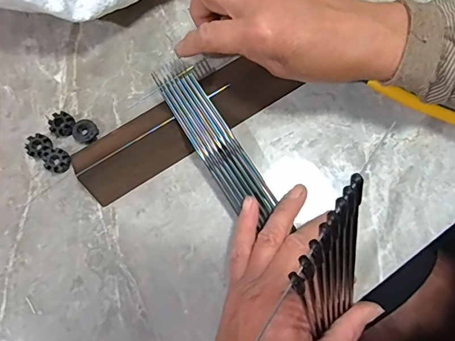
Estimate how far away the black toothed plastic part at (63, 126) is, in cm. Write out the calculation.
Edge pixels: (48, 124), (75, 124)
Physical span ≈ 2.2 cm
Span in pixels = 75 - 48 = 27 px
Focal length ≈ 430 px
Distance from the camera = focal length × physical span / span in pixels = 430 × 2.2 / 27 = 35.0 cm
